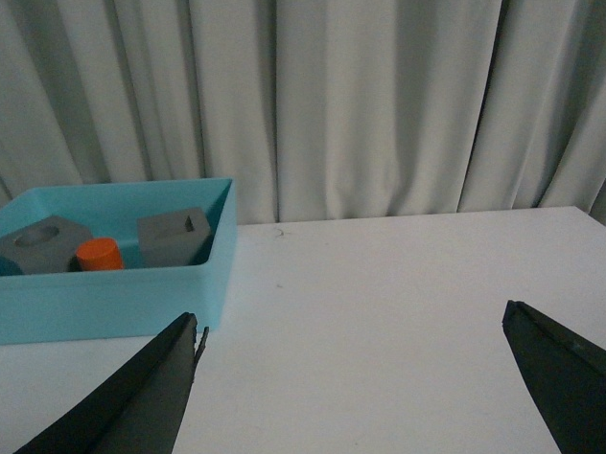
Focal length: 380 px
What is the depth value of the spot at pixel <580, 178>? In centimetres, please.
66 centimetres.
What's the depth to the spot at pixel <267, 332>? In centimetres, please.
45 centimetres.
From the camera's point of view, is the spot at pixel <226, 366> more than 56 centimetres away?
No.
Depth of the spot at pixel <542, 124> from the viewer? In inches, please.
24 inches.
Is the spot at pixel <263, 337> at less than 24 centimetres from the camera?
No.
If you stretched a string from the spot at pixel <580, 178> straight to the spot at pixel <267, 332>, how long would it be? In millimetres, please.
604 millimetres.
